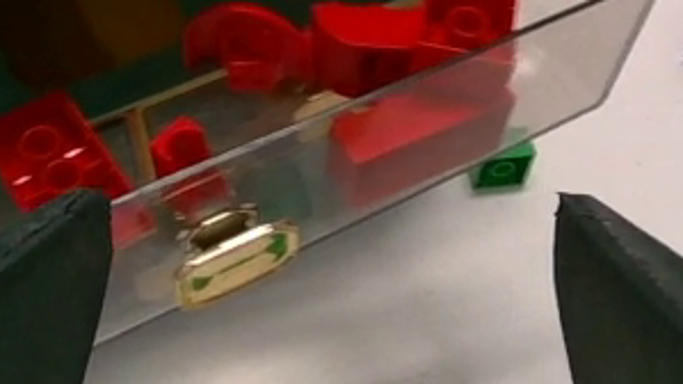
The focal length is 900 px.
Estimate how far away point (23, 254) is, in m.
0.11
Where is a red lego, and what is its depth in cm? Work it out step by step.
Pixel: (44, 149)
Edge pixels: (7, 188), (94, 133)
Apparent size = √((94 − 7)² + (188 − 133)²) = 103 px
Physical size ≈ 3.3 cm
Depth = focal length × physical size ÷ apparent size = 900 × 3.3 ÷ 103 = 28.8 cm
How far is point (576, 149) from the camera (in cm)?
53.5
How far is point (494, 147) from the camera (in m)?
0.33
